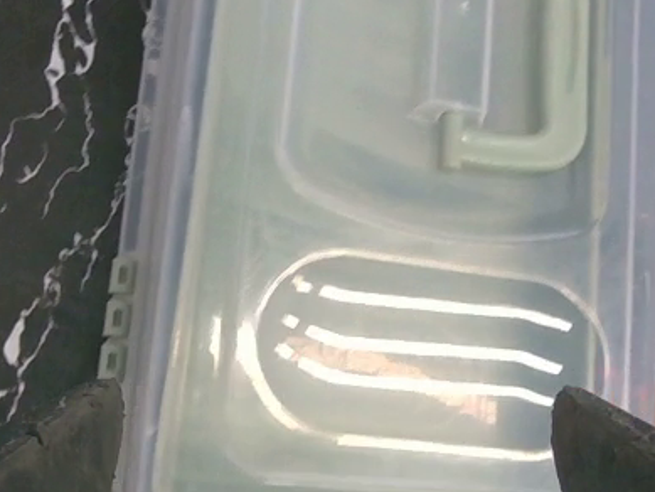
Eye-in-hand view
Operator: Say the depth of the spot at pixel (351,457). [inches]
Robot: 9.5
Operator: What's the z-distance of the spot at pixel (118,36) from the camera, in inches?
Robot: 18.6
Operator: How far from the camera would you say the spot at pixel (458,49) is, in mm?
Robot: 278
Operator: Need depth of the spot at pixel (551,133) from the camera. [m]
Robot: 0.280
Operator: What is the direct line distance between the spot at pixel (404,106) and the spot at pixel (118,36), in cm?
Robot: 27.0
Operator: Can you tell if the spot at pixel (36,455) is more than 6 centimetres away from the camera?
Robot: Yes
